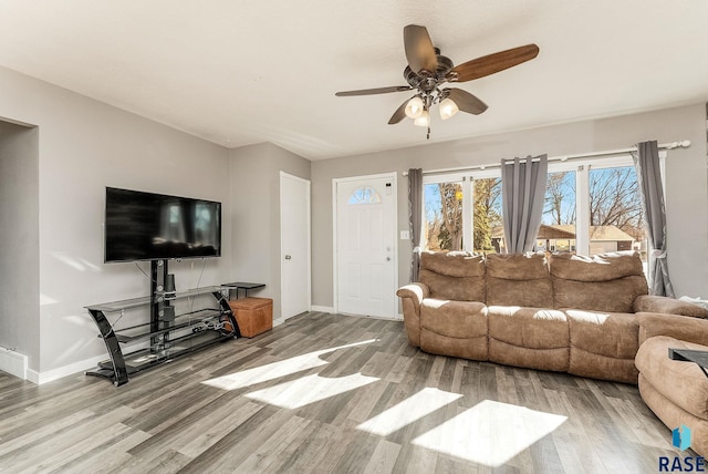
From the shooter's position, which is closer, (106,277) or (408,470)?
(408,470)

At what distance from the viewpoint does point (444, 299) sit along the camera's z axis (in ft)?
11.3

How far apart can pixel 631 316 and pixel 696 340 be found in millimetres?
429

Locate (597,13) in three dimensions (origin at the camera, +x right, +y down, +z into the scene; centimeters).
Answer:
(155, -142, 179)

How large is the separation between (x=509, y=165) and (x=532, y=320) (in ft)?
6.80

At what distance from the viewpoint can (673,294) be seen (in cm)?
301

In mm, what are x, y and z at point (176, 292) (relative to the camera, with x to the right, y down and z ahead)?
(-1968, 619, 3127)

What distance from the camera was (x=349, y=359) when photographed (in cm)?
292

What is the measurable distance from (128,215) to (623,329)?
4.52 meters

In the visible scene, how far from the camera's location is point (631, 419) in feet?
6.25

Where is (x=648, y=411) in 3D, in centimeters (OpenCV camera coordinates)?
(208, 123, 199)

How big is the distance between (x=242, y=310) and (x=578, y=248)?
4.27m

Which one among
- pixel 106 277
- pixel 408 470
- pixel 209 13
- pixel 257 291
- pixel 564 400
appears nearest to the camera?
pixel 408 470

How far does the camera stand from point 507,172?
373cm

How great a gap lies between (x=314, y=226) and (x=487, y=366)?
3305mm

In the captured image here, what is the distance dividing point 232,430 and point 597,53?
3.81 m

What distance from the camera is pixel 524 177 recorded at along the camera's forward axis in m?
3.63

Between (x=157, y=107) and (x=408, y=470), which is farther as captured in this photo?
(x=157, y=107)

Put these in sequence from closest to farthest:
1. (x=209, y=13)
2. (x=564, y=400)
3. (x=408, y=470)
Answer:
1. (x=408, y=470)
2. (x=209, y=13)
3. (x=564, y=400)

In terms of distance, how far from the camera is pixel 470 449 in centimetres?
166

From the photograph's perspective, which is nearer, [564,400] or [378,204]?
[564,400]

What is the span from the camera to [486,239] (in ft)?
13.1

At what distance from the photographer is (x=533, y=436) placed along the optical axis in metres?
1.75
